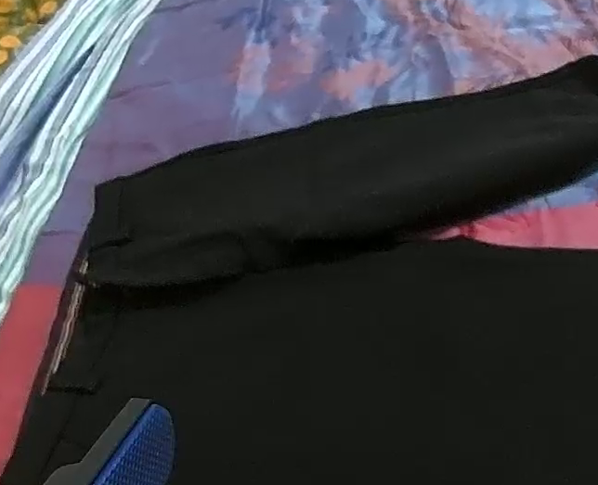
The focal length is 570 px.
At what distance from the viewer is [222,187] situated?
0.536 m

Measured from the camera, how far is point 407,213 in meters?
0.442

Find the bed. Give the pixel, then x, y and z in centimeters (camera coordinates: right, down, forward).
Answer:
[555,0], at (32.6, -32.4, 65.2)

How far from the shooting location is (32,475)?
361 millimetres

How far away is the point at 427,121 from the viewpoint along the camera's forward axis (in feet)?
1.754

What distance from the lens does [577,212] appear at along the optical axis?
0.423m

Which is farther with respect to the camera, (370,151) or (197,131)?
(197,131)

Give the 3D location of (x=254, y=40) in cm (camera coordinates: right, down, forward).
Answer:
(-6.6, -27.1, 74.2)

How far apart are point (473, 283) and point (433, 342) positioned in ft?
0.182

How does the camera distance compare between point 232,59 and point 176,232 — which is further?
point 232,59

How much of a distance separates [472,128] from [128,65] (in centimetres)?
51.6

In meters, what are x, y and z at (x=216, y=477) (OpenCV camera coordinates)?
(-0.056, 0.146, 0.338)

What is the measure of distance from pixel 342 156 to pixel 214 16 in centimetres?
43.8

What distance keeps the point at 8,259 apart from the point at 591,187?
1.924ft

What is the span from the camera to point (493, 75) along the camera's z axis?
571 mm

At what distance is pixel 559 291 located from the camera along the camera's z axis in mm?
362

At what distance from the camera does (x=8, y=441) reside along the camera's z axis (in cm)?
40.0

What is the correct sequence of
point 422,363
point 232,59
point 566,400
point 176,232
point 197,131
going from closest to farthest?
point 566,400, point 422,363, point 176,232, point 197,131, point 232,59
